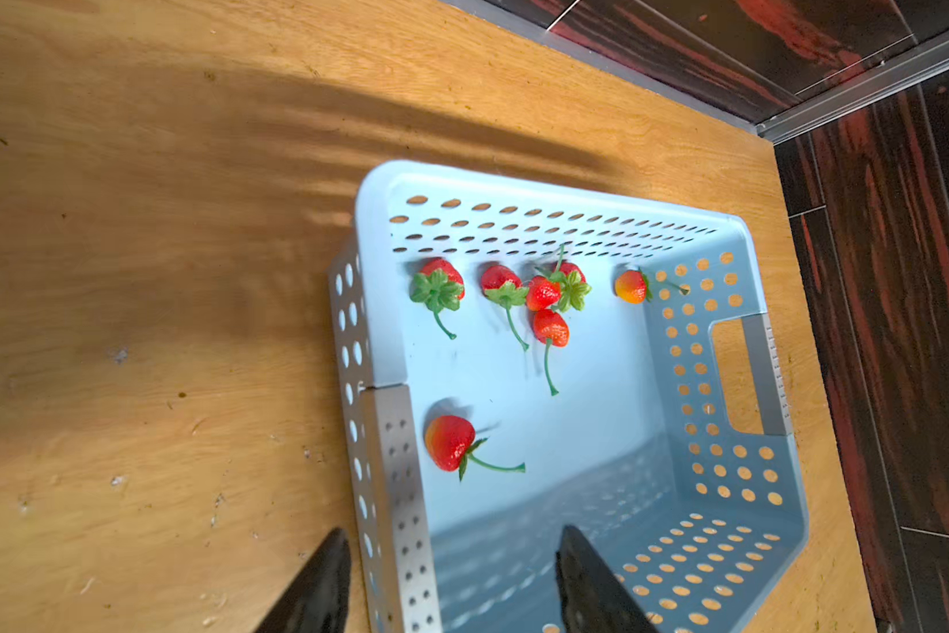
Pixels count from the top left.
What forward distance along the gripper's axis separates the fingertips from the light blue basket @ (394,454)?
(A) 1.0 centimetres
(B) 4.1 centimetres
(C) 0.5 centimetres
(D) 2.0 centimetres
(D)
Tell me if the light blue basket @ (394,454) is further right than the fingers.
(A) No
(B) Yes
(A)
